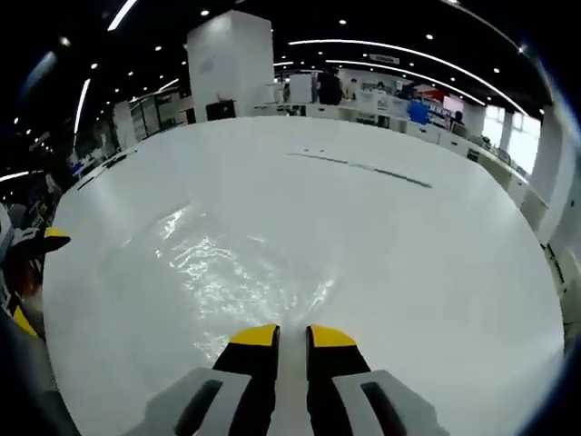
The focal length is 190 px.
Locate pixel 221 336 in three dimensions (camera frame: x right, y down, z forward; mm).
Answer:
(-51, 77, 119)

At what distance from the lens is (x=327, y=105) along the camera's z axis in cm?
166.6

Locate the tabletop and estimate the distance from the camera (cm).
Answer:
(408, 254), 17.5 cm

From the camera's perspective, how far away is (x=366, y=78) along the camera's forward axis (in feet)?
10.945

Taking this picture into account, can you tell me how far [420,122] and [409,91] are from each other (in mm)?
3005

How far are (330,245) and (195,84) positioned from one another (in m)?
2.693

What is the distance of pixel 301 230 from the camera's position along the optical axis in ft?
0.679

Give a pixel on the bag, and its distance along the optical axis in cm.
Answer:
(227, 272), 16.4 cm

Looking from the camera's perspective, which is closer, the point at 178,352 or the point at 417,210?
the point at 178,352

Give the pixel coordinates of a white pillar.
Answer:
(231,64)

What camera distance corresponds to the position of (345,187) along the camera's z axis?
28.0cm

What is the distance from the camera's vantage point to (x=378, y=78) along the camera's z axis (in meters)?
3.232

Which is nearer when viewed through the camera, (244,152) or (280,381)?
(280,381)

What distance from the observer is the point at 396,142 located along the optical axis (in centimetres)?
55.0

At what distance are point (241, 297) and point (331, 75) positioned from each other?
228.9 cm

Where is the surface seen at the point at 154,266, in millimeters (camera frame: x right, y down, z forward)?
(-147, 38, 167)

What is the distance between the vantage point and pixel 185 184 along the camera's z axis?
1.013 feet

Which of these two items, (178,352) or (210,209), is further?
(210,209)

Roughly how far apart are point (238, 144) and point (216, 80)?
6.722ft

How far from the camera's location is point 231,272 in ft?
0.544
